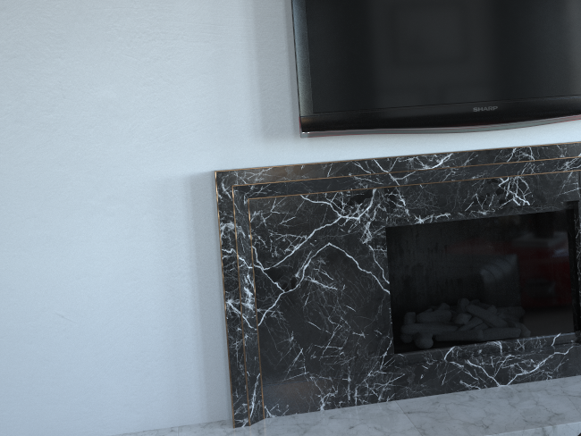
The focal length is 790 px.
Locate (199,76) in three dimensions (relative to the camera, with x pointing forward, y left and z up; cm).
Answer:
(239, 28, 43)

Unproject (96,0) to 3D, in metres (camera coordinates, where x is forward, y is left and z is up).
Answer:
(2.33, 0.58, 0.65)

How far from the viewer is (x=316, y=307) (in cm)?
248

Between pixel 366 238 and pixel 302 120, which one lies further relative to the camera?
pixel 366 238

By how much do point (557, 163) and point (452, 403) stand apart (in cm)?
82

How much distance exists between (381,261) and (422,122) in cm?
45

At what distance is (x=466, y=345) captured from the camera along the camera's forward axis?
2605 mm

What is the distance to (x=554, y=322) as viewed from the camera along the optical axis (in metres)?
2.64

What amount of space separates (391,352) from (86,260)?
977mm

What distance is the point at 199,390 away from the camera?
249cm

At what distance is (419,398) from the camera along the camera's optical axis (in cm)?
255

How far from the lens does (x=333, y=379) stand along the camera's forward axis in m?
2.51

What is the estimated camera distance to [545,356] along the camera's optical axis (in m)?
2.60

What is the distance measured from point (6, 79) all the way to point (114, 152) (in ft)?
1.22

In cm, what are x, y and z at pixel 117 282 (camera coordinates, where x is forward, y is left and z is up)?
(243, 52, -19)

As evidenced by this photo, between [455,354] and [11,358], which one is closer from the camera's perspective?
[11,358]

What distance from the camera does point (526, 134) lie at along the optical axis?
2.55 m

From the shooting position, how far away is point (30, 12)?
2.31m

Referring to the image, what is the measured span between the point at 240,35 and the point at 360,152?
1.71ft

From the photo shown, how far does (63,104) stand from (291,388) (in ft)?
3.60
